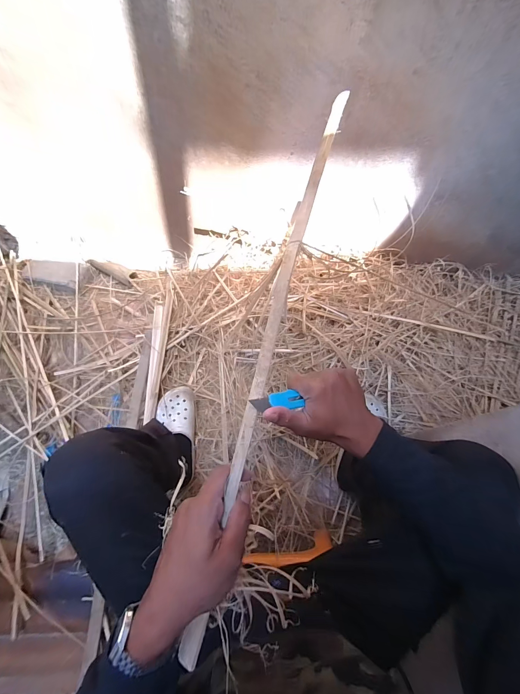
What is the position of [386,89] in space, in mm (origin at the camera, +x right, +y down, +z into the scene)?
(244, -492, 573)

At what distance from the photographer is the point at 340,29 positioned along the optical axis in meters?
0.510

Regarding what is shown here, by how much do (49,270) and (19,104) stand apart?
1.564ft

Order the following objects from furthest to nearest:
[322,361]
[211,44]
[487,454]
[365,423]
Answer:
1. [322,361]
2. [211,44]
3. [487,454]
4. [365,423]

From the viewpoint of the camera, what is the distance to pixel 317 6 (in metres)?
0.489

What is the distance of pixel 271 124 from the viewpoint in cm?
66.7

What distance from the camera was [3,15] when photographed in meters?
0.592

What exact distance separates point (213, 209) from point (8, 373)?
2.602 ft

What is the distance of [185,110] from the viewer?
66.0 cm

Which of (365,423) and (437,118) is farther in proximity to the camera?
(437,118)

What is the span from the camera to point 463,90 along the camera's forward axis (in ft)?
1.832

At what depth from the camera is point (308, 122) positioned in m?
0.651

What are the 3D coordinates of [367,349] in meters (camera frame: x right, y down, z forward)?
(0.325, 0.010, 0.872)

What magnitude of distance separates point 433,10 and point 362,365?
27.47 inches

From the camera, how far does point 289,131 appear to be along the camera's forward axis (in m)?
0.674

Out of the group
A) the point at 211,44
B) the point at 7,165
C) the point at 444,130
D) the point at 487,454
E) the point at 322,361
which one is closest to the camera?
the point at 487,454

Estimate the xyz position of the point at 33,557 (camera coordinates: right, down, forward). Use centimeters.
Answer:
(-54.7, 51.2, 72.0)

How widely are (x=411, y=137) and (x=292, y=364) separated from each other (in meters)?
0.605

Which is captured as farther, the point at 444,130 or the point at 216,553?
the point at 444,130

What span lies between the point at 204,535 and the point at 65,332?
96.6 centimetres

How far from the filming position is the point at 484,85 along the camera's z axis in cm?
54.5

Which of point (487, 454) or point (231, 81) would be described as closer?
point (487, 454)

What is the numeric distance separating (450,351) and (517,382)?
195 millimetres
